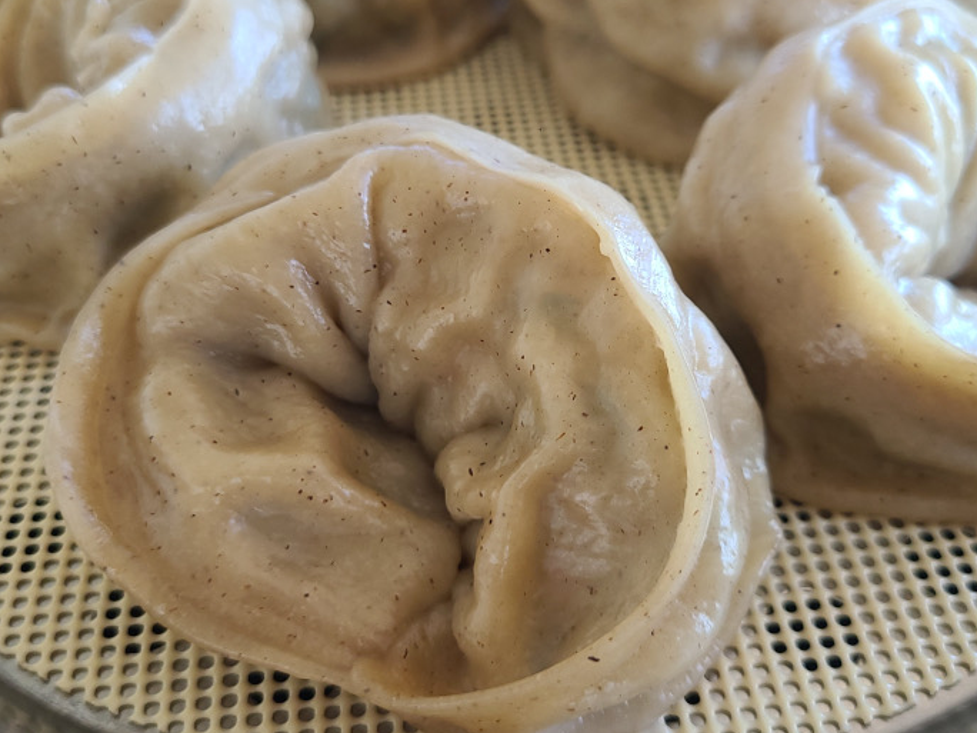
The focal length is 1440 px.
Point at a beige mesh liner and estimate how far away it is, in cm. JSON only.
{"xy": [123, 663], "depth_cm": 17.9}
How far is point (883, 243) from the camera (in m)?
0.186
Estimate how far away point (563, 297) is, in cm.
16.9
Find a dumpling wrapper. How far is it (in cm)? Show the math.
Pixel: (422, 439)
Edge pixels: (89, 309), (762, 567)
Size in the image = sqrt((762 - 89)**2 + (567 - 309)**2) = 721 px
Actual size ~ 8.7 cm
Depth = focal length * actual size / size in the image = 1440 * 8.7 / 721 = 17.4 cm
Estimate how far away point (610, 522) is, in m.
0.166
